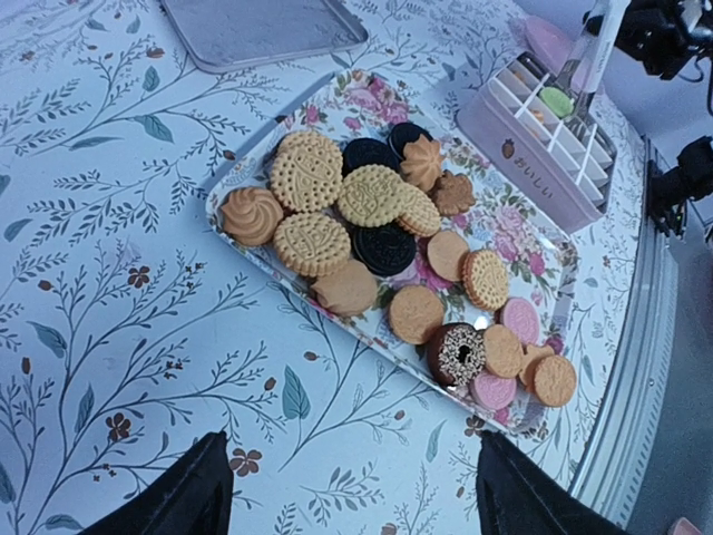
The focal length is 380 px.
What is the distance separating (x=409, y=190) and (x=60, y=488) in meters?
0.307

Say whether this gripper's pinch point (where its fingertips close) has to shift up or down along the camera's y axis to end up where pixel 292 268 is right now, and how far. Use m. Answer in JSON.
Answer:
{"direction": "up", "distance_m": 0.048}

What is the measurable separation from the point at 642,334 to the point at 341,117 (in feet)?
1.431

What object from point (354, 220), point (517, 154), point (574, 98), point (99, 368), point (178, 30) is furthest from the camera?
point (574, 98)

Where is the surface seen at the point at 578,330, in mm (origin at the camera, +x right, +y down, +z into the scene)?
(226, 68, 330)

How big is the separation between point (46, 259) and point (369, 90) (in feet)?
0.970

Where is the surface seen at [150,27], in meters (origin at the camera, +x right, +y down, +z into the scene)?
(-0.187, -0.217, 0.271)

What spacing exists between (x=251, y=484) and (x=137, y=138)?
0.241 metres

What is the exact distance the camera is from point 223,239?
218 mm

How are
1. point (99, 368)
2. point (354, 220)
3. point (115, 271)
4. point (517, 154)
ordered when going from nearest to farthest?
point (99, 368) → point (115, 271) → point (354, 220) → point (517, 154)

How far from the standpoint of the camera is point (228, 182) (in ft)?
0.765

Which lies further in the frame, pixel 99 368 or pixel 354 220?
pixel 354 220

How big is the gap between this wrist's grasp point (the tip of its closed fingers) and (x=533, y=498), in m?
0.049

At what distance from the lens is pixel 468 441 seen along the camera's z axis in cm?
24.6

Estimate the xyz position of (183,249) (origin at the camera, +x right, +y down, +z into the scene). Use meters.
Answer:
(-0.106, -0.008, 0.222)

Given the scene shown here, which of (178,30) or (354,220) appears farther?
(178,30)

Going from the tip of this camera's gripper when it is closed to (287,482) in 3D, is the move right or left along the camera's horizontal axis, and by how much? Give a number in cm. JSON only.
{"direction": "left", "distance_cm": 3.9}

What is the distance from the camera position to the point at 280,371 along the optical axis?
0.219 m

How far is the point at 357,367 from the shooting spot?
9.34 inches

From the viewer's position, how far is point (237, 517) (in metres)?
0.177

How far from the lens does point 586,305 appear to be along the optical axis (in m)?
0.348

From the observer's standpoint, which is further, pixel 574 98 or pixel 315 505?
pixel 574 98

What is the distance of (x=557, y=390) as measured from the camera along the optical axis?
0.255 meters

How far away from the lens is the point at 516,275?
315 mm

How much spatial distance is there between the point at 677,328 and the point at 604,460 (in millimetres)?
297

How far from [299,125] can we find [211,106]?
0.072 meters

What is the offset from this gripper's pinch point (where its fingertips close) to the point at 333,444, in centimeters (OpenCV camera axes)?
(-1.2, 5.9, 12.1)
